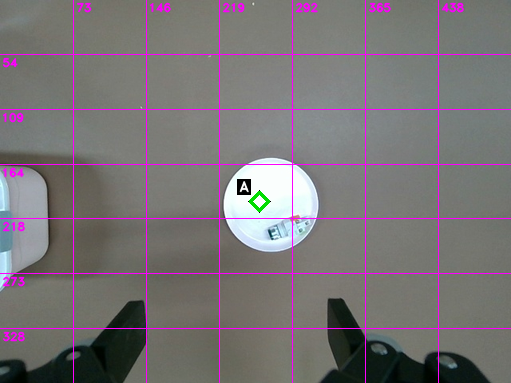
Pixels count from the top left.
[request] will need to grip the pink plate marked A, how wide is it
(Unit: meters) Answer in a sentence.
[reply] The pink plate marked A is roughly 0.186 m across.
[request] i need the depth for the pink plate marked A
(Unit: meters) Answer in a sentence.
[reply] In camera coordinates, the pink plate marked A has a depth of 0.619 m.
